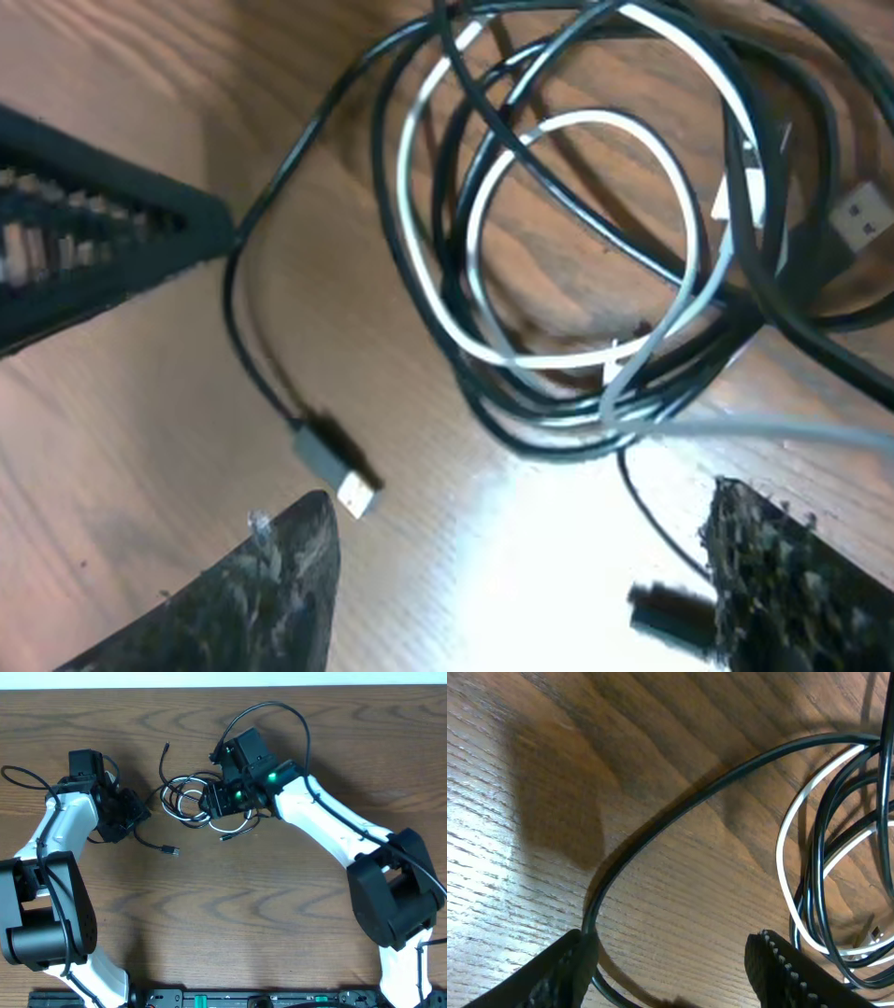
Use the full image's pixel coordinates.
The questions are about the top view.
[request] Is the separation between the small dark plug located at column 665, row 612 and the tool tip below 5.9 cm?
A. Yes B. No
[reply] B. No
